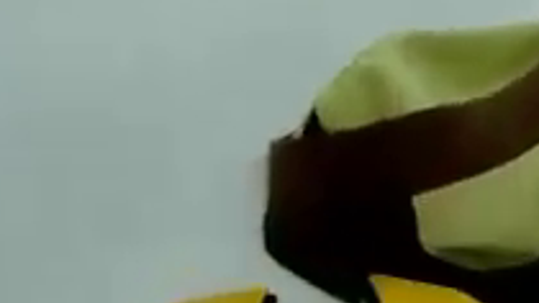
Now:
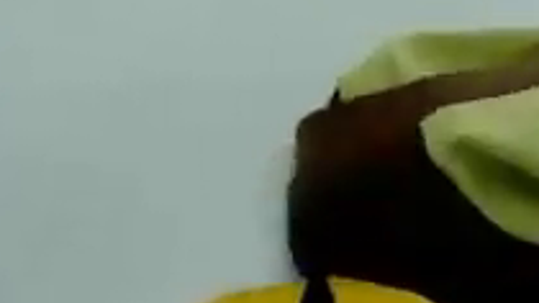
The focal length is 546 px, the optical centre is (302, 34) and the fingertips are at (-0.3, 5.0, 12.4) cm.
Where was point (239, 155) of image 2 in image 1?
[226, 152]
